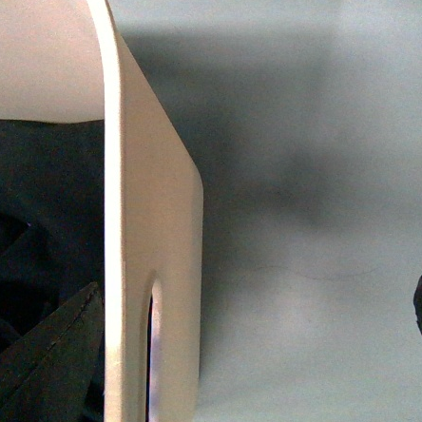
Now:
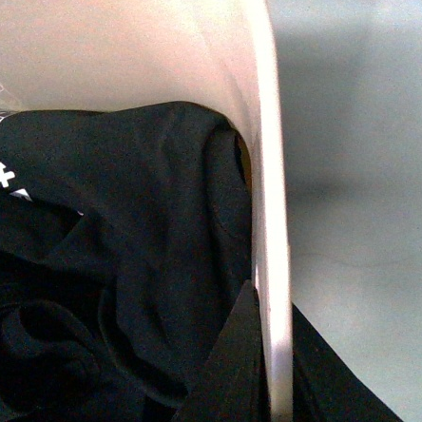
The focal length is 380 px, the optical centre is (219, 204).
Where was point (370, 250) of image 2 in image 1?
[332, 262]
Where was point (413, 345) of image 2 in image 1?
[375, 360]
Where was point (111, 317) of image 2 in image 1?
hidden
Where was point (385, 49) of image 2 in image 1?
[349, 55]
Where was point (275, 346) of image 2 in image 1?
moved
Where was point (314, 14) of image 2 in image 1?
[277, 15]
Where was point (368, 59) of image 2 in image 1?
[332, 64]
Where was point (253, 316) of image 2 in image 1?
on the gripper
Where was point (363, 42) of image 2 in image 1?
[327, 46]
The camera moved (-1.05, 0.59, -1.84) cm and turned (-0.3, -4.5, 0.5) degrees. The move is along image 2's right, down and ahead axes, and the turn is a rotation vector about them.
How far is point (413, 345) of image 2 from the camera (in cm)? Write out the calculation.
Same point in image 1: (375, 360)
Lens distortion: small
Corrected for the turn = (375, 360) rotated by (0.3, 4.5, -0.5) degrees = (412, 362)
Shift in y = 362 - 345 = 17 px
Pixels from centre = 362 - 204 = 158 px
Depth = (focal length * move down - pixels from centre * move ahead) / shift = (380 * 0.59 - 158 * (-1.84)) / 17 = (224.2 - (-290.72)) / 17 = 514.92 / 17 = 30.3 cm
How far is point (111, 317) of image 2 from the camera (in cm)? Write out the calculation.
Same point in image 1: hidden, so can't triangulate
Estimated depth: about 21.1 cm
